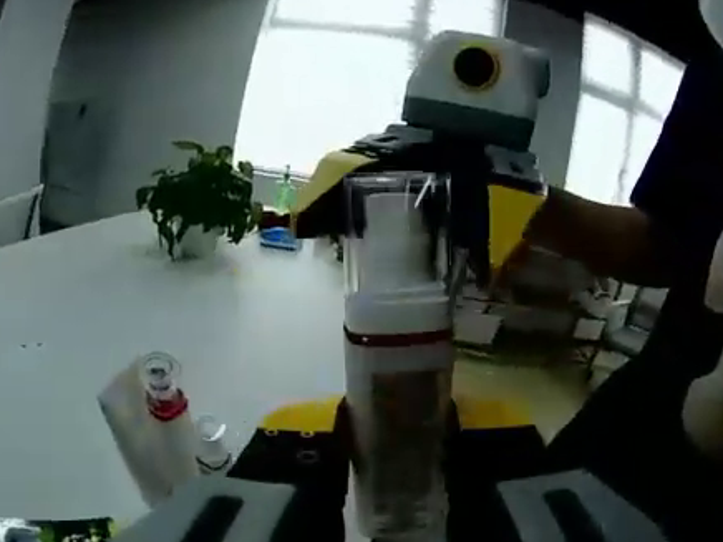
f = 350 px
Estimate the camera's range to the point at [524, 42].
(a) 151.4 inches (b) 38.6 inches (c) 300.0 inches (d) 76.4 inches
(d) 76.4 inches
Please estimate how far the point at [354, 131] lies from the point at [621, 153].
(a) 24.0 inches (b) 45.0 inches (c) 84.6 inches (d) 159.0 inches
(c) 84.6 inches
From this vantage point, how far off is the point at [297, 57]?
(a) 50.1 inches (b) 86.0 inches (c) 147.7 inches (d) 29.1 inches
(b) 86.0 inches
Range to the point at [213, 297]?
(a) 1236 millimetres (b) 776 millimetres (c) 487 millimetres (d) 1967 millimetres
(b) 776 millimetres
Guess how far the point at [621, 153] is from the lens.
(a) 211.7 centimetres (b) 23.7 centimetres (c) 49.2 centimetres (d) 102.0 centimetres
(a) 211.7 centimetres
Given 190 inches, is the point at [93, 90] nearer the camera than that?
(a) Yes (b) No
(a) Yes
